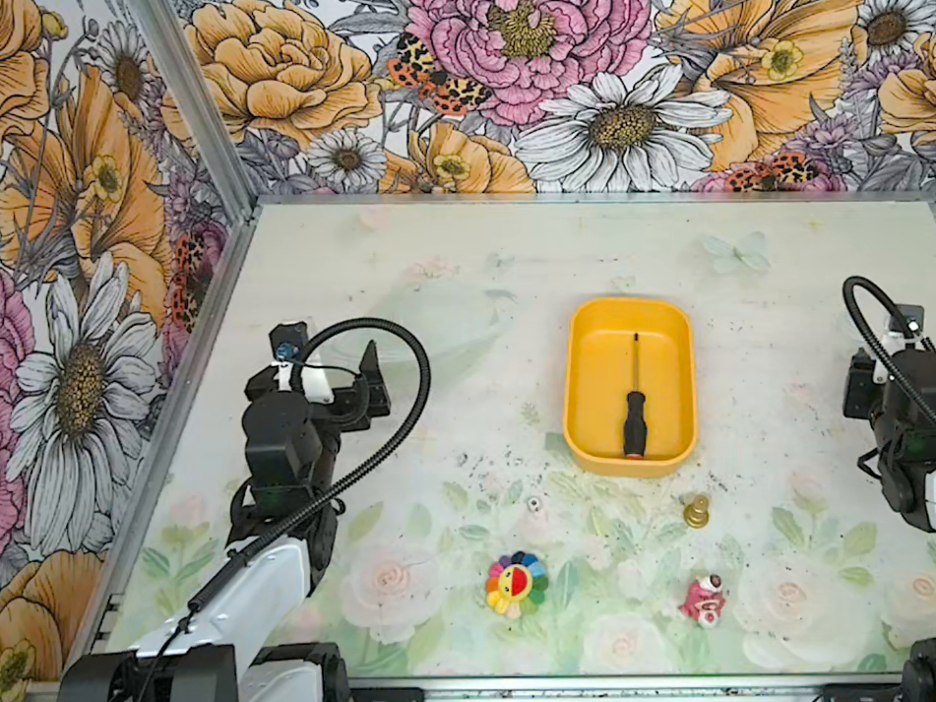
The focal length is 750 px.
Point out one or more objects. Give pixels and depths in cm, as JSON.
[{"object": "pink strawberry bear toy", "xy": [705, 601], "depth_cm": 79.4}, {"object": "rainbow flower toy", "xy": [517, 583], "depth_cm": 82.9}]
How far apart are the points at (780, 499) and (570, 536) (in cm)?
26.0
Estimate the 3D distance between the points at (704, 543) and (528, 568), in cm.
20.8
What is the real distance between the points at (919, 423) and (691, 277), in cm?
47.0
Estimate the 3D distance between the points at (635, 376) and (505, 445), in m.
0.196
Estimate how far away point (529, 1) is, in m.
1.009
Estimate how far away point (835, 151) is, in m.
1.214
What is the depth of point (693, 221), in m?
1.221
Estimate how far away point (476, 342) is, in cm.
106.3
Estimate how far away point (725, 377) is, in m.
1.027
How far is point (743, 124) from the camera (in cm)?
117.0
